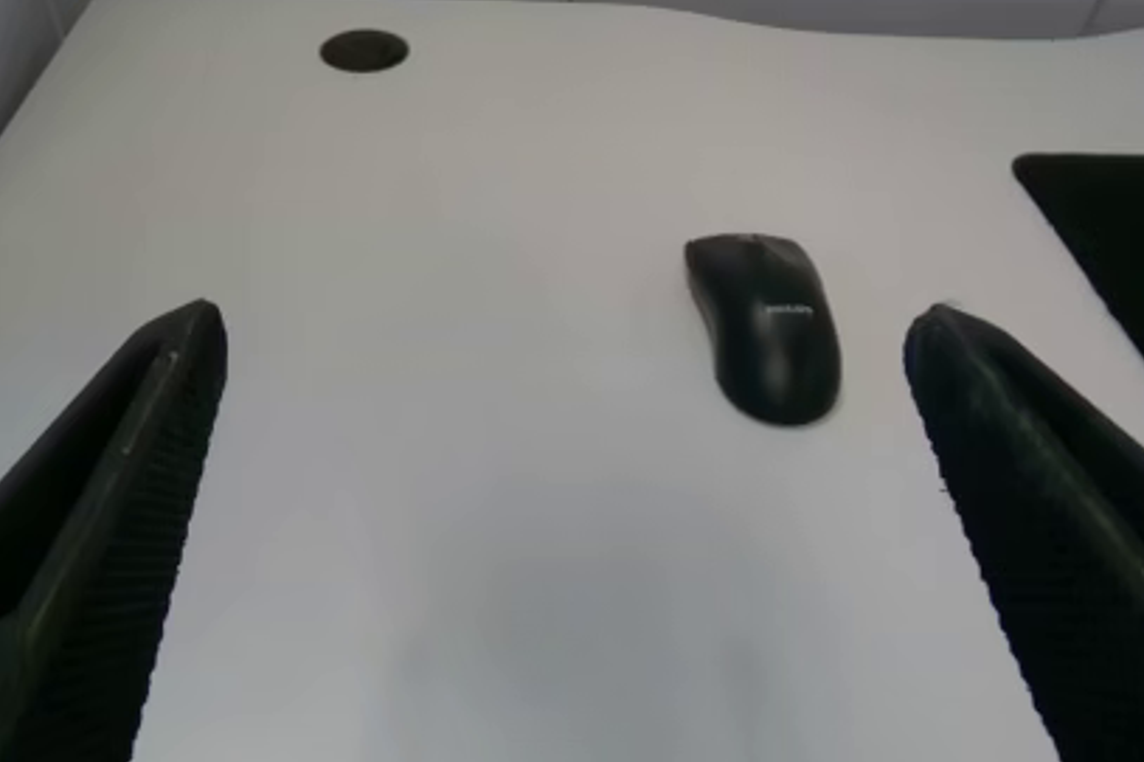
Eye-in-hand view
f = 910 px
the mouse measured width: 52 mm
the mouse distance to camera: 412 mm
